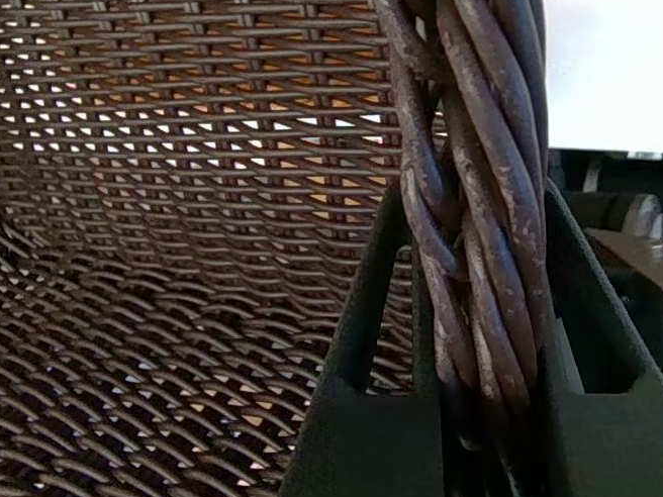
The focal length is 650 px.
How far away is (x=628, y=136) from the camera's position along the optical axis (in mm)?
328

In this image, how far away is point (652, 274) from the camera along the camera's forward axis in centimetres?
34.0

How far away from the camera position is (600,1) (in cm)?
30.8

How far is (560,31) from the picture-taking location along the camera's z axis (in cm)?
32.7
